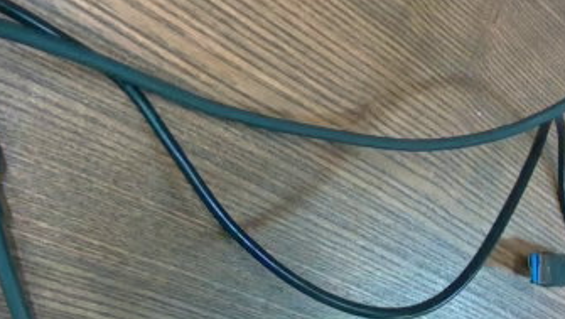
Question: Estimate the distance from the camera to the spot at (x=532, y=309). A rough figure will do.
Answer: around 231 mm

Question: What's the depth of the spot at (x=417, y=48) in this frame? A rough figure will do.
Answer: around 196 mm

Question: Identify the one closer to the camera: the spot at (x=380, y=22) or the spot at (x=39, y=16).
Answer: the spot at (x=39, y=16)

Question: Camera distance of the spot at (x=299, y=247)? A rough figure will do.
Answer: around 176 mm

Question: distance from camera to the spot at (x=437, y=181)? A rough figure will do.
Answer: around 202 mm

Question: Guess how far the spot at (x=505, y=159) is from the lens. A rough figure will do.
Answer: around 219 mm

